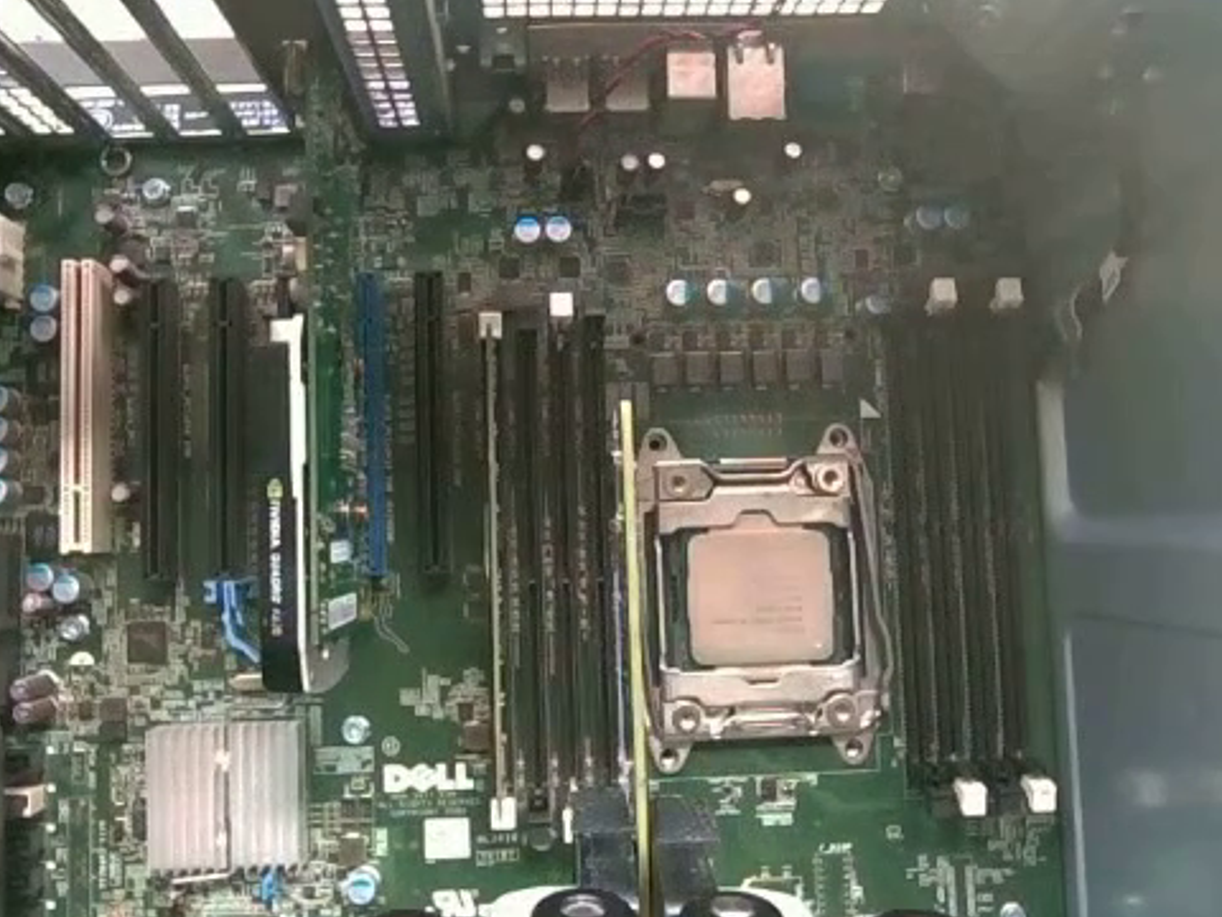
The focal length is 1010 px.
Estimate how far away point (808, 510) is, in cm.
30.3
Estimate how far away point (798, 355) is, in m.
0.306
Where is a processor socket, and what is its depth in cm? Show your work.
Location: (767, 650)
Opposite edges: (753, 460), (772, 737)
Size in the image = √((772 − 753)² + (737 − 460)²) = 278 px
Actual size ≈ 8.3 cm
Distance from the camera = focal length × actual size ÷ size in the image = 1010 × 8.3 ÷ 278 = 30.2 cm
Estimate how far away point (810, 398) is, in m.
0.312
